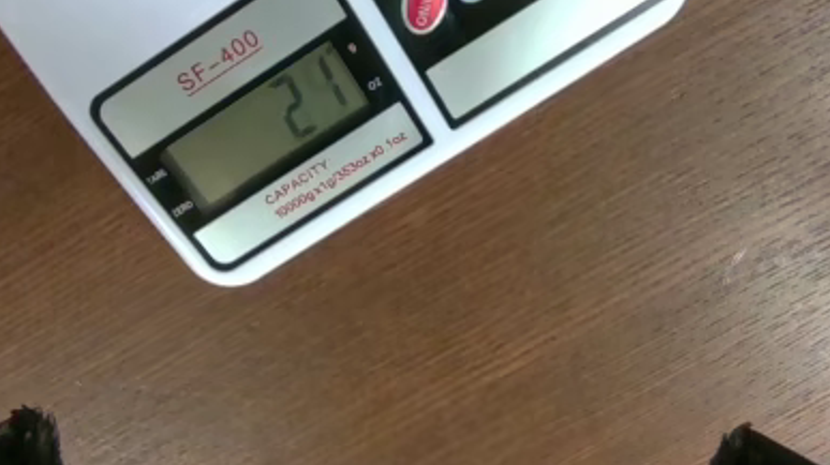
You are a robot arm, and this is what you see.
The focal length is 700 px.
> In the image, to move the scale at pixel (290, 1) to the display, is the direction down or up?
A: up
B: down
B
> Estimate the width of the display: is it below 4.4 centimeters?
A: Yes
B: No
A
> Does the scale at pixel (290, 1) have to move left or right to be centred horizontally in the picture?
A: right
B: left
A
